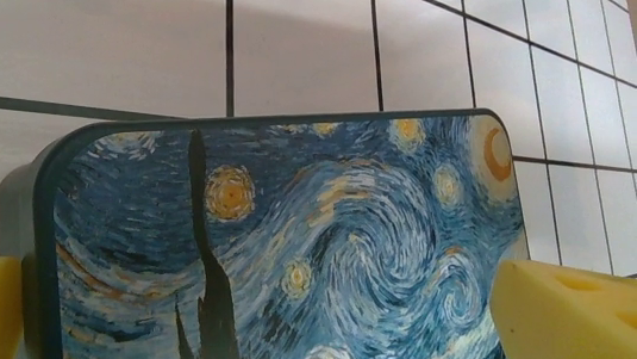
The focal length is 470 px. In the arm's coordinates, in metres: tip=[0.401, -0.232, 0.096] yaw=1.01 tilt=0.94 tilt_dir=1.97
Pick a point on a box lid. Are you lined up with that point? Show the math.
Box lid: at (279, 239)
Where the gripper would land if it went straight down: (231, 278)
Offset right in the image ≈ 0.014 m
Offset up in the image ≈ 0.009 m
Image right, in the arm's axes = (cos(yaw), sin(yaw)) = (cos(1.01), sin(1.01)) = (0.532, 0.847)
Image up, in the arm's axes = (-sin(yaw), cos(yaw)) = (-0.847, 0.532)
Move = offset right · image right + offset up · image up = 0.014 · (0.532, 0.847) + 0.009 · (-0.847, 0.532) = (0.000, 0.017) m
Goal = tip + move = (0.401, -0.232) + (0.000, 0.017) = (0.401, -0.215) m
Distance to move = √(0.000² + 0.017²) = 0.017 m
Lined up (within 0.02 m)? 0.017 < 0.02, so yes
